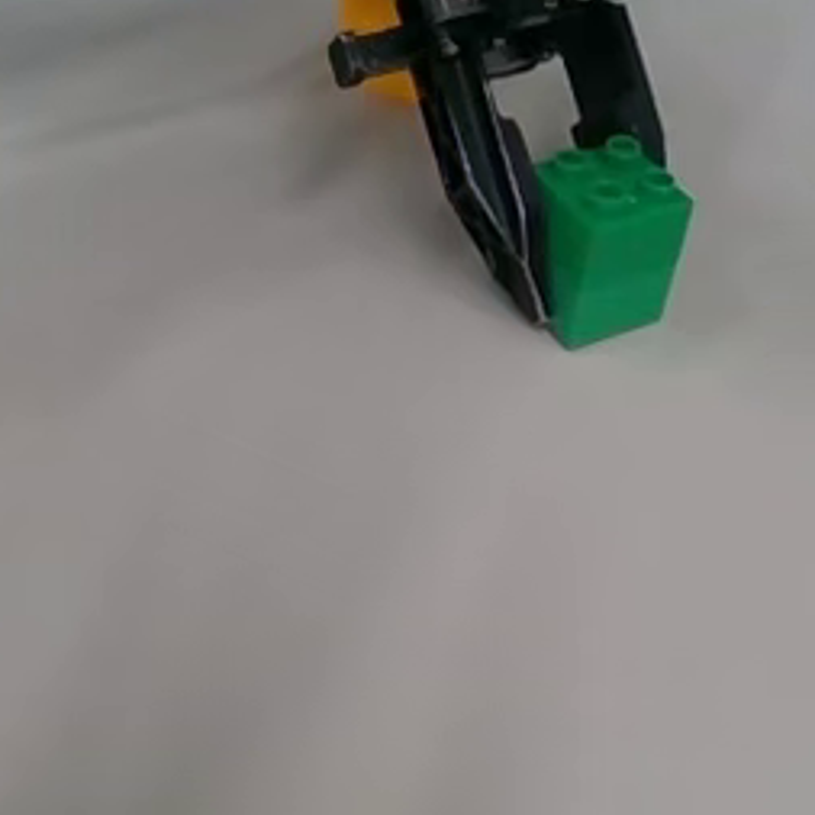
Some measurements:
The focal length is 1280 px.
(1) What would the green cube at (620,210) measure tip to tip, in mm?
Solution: 47 millimetres.
